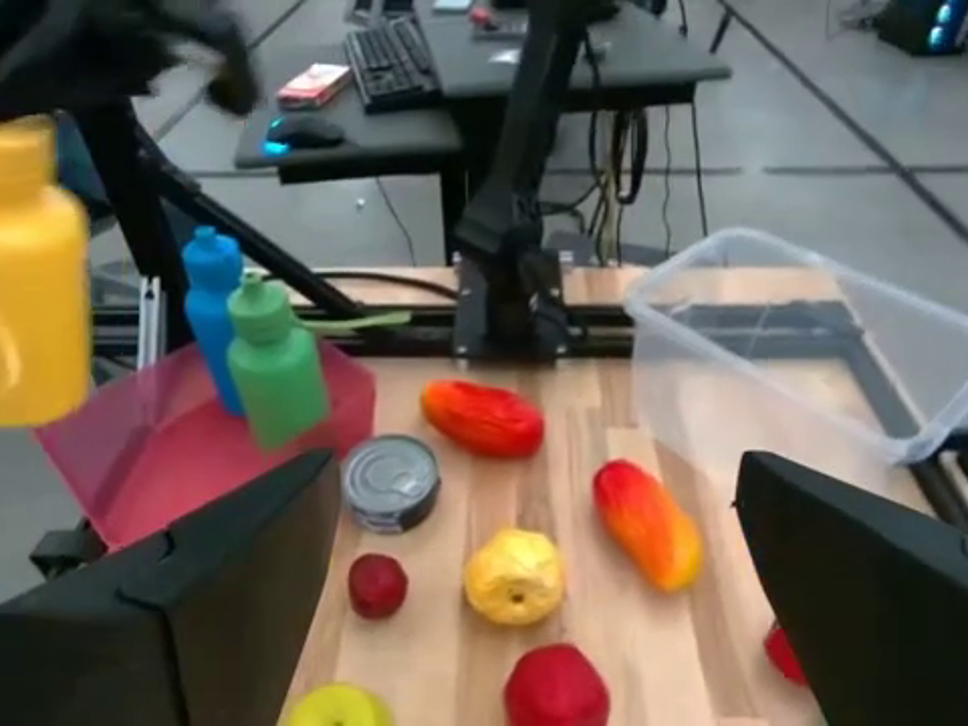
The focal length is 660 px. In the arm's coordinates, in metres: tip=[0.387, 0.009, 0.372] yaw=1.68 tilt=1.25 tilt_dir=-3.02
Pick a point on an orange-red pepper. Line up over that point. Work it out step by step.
Orange-red pepper: at (646, 521)
Going straight down, the gripper lands: below the picture
Gap right in the picture ~ 0.110 m
Gap up in the picture ~ 0.249 m
Picture right, in the arm's axes = (cos(yaw), sin(yaw)) = (cos(1.68), sin(1.68)) = (-0.109, 0.994)
Picture up, in the arm's axes = (-sin(yaw), cos(yaw)) = (-0.994, -0.109)
Move = gap right * picture right + gap up * picture up = 0.110 * (-0.109, 0.994) + 0.249 * (-0.994, -0.109) = (-0.259, 0.082) m
Goal = tip + move = (0.387, 0.009) + (-0.259, 0.082) = (0.128, 0.091) m
Length of the move = sqrt((-0.259)**2 + 0.082**2) = 0.272 m
Lined up before moving (within 0.02 m)? 0.272 >= 0.02, so no
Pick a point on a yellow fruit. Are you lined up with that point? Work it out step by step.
Yellow fruit: at (515, 577)
Going straight down, the gripper lands: below the picture
Gap right in the picture ~ 0.006 m
Gap up in the picture ~ 0.192 m
Picture right, in the arm's axes = (cos(yaw), sin(yaw)) = (cos(1.68), sin(1.68)) = (-0.109, 0.994)
Picture up, in the arm's axes = (-sin(yaw), cos(yaw)) = (-0.994, -0.109)
Move = gap right * picture right + gap up * picture up = 0.006 * (-0.109, 0.994) + 0.192 * (-0.994, -0.109) = (-0.192, -0.015) m
Goal = tip + move = (0.387, 0.009) + (-0.192, -0.015) = (0.195, -0.006) m
Length of the move = sqrt((-0.192)**2 + (-0.015)**2) = 0.193 m
Lined up (within 0.02 m)? 0.193 >= 0.02, so no
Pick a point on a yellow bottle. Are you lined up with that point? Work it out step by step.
Yellow bottle: at (5, 261)
Going straight down, the gripper lands: below the picture
Gap right in the picture ~ -0.242 m
Gap up in the picture ~ 0.201 m
Picture right, in the arm's axes = (cos(yaw), sin(yaw)) = (cos(1.68), sin(1.68)) = (-0.109, 0.994)
Picture up, in the arm's axes = (-sin(yaw), cos(yaw)) = (-0.994, -0.109)
Move = gap right * picture right + gap up * picture up = -0.242 * (-0.109, 0.994) + 0.201 * (-0.994, -0.109) = (-0.173, -0.262) m
Goal = tip + move = (0.387, 0.009) + (-0.173, -0.262) = (0.214, -0.253) m
Length of the move = sqrt((-0.173)**2 + (-0.262)**2) = 0.314 m
Lined up (within 0.02 m)? 0.314 >= 0.02, so no
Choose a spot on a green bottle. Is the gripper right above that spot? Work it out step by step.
Green bottle: at (279, 364)
Going straight down, the gripper lands: below the picture
Gap right in the picture ~ -0.178 m
Gap up in the picture ~ 0.335 m
Picture right, in the arm's axes = (cos(yaw), sin(yaw)) = (cos(1.68), sin(1.68)) = (-0.109, 0.994)
Picture up, in the arm's axes = (-sin(yaw), cos(yaw)) = (-0.994, -0.109)
Move = gap right * picture right + gap up * picture up = -0.178 * (-0.109, 0.994) + 0.335 * (-0.994, -0.109) = (-0.314, -0.213) m
Goal = tip + move = (0.387, 0.009) + (-0.314, -0.213) = (0.073, -0.204) m
Length of the move = sqrt((-0.314)**2 + (-0.213)**2) = 0.379 m
Lined up (within 0.02 m)? 0.379 >= 0.02, so no
